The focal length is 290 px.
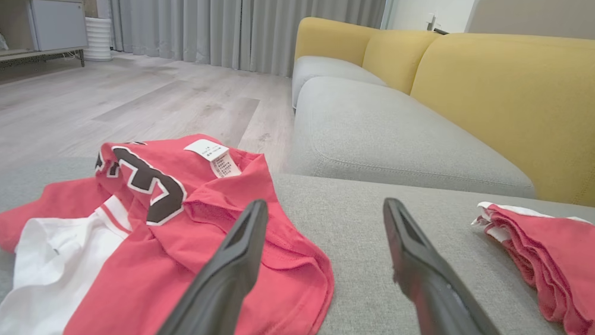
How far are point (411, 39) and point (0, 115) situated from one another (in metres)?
2.11

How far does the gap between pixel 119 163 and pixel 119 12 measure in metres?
3.88

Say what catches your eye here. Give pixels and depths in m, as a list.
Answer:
- yellow padded backrest (537,107): 0.729 m

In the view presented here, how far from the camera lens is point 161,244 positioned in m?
0.21

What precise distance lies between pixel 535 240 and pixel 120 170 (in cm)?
36.0

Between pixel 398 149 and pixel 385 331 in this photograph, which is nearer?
pixel 385 331

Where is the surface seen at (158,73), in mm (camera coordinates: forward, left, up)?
(2703, 1218, 825)

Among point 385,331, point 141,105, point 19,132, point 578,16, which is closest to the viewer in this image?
point 385,331

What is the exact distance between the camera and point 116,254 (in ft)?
0.65

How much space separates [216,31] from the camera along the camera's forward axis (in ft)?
11.19

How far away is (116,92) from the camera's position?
6.514ft

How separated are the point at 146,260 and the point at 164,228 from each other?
0.03m

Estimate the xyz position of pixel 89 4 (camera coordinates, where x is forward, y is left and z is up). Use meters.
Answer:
(2.723, 1.832, 1.438)

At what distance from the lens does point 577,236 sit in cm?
25.7

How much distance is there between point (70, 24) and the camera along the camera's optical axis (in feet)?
7.46

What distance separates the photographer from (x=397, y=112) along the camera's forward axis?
3.007ft

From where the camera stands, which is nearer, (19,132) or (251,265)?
(251,265)

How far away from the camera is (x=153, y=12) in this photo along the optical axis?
10.906 ft
